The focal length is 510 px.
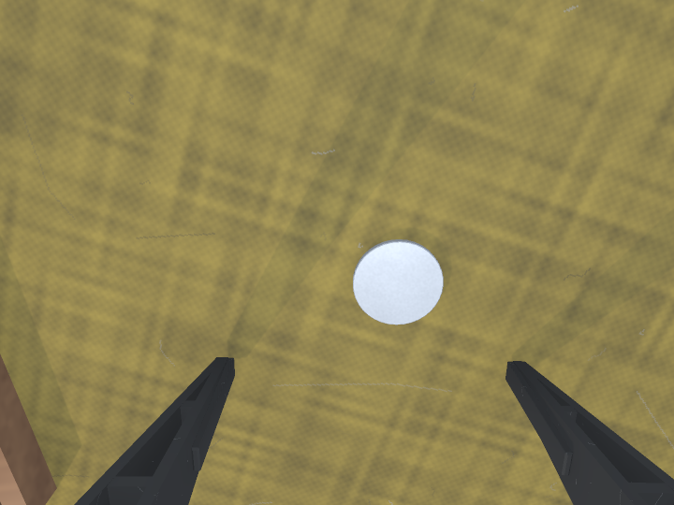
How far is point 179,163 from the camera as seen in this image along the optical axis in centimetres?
12.1

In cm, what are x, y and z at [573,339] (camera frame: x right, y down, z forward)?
(6.2, 2.3, 13.4)

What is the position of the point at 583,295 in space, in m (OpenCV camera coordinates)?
(0.063, 0.011, 0.130)

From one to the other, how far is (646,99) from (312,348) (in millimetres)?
100

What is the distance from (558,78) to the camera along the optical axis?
11.3cm

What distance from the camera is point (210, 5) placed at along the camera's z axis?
0.109m

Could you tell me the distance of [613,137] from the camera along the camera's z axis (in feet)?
0.383

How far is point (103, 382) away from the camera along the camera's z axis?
0.141 meters

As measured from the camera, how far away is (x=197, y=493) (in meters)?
0.154

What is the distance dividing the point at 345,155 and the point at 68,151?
6.6 cm

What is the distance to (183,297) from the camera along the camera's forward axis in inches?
5.21

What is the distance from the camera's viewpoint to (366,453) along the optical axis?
148 mm
